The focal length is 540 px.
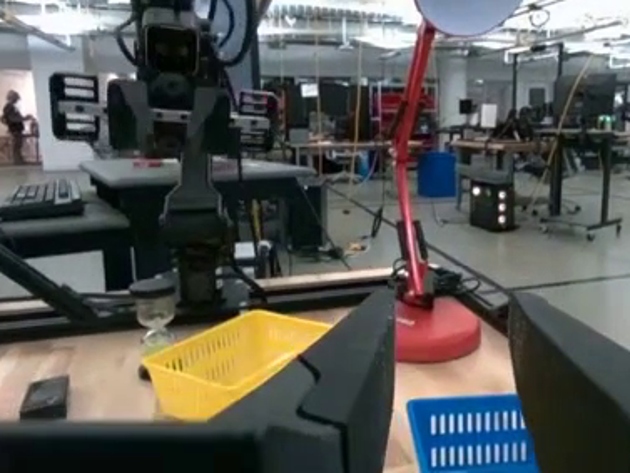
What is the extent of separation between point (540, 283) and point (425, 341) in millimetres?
3094

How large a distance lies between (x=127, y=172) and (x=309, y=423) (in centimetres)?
129.6

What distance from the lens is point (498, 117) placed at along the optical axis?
197.30 inches

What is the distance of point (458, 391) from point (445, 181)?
522.2cm

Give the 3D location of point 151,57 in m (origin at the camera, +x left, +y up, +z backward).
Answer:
(0.140, 0.157, -0.498)

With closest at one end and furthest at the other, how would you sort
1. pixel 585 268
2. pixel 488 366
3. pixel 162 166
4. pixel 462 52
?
pixel 488 366, pixel 162 166, pixel 585 268, pixel 462 52

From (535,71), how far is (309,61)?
2.252m

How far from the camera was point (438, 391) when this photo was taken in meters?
0.531

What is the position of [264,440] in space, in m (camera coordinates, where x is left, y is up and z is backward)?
(0.003, -0.013, -0.037)

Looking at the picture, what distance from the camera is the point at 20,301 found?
84.1 centimetres

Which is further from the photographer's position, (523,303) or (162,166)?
(162,166)

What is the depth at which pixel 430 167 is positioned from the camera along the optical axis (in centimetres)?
551.0

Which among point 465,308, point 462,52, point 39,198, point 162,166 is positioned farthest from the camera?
point 462,52

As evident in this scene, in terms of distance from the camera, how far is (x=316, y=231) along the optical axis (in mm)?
3936

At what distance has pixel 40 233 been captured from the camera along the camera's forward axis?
1125 mm

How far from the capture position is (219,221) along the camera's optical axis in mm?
728

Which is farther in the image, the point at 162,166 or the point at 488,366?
the point at 162,166

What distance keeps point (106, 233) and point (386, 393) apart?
3.813 ft

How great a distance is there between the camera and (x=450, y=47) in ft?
16.773

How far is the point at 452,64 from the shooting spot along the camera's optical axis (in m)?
5.153

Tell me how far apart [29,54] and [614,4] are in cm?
545.8

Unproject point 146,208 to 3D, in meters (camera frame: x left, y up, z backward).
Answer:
(0.346, 0.060, -1.205)

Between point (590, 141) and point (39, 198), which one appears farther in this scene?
point (590, 141)
